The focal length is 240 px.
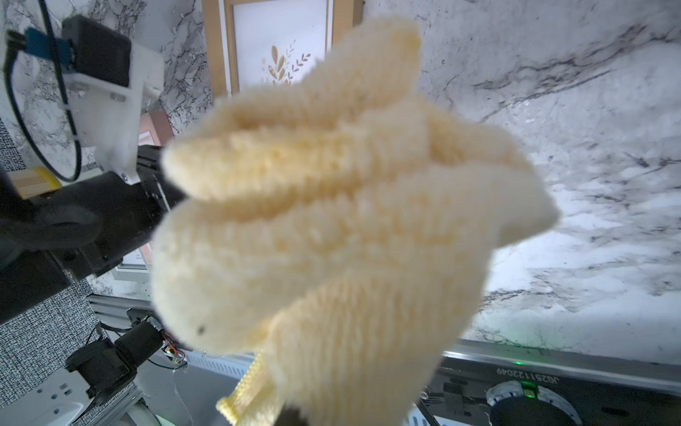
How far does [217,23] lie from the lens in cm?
22.9

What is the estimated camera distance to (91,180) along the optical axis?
0.171 meters

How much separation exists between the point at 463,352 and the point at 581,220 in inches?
5.88

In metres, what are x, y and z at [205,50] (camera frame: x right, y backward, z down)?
(-0.133, -0.249, -0.153)

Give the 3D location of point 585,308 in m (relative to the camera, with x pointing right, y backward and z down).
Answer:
(0.198, -0.186, 0.073)

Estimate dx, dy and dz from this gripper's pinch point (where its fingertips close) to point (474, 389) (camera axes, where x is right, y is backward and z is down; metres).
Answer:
(0.141, -0.143, 0.119)

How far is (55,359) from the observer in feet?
1.768

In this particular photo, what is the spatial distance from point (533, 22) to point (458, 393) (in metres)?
0.306

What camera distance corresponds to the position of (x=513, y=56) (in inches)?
6.28

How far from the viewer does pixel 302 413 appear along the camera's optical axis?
2.24 inches

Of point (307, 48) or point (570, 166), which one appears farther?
point (307, 48)

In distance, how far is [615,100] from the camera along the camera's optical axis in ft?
0.484

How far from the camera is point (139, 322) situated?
0.480 metres

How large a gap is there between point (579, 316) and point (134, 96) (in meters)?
0.369

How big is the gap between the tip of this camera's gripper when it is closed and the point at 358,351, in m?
0.045

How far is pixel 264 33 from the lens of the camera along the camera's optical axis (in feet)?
0.714

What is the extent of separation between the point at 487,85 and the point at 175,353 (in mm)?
629

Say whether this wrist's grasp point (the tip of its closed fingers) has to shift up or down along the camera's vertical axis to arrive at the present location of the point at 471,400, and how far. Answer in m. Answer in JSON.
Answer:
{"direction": "down", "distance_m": 0.134}

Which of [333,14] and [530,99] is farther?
[333,14]

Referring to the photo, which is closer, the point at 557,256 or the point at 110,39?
the point at 110,39

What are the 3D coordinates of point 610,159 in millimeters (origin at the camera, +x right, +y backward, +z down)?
(182, -156, -29)

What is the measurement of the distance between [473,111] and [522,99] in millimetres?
29

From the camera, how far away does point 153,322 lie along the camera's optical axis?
47.1 centimetres

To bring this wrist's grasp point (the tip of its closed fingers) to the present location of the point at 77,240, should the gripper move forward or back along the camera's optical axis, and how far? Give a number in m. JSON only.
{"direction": "forward", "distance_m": 0.054}

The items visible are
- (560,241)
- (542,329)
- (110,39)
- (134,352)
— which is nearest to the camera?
(110,39)

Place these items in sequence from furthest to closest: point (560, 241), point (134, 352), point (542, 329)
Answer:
point (134, 352), point (542, 329), point (560, 241)

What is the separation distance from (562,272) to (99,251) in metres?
0.334
